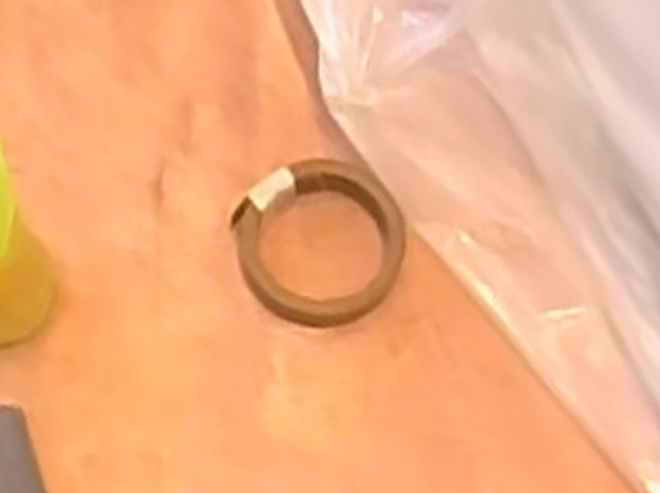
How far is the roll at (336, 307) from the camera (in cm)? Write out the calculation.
Endpoints: (231, 231), (406, 231)
True span: about 8.6 cm
Apparent span = 406 - 231 = 175 px
Focal length: about 1440 px
Distance from the camera = focal length * true span / apparent span = 1440 * 8.6 / 175 = 70.8 cm
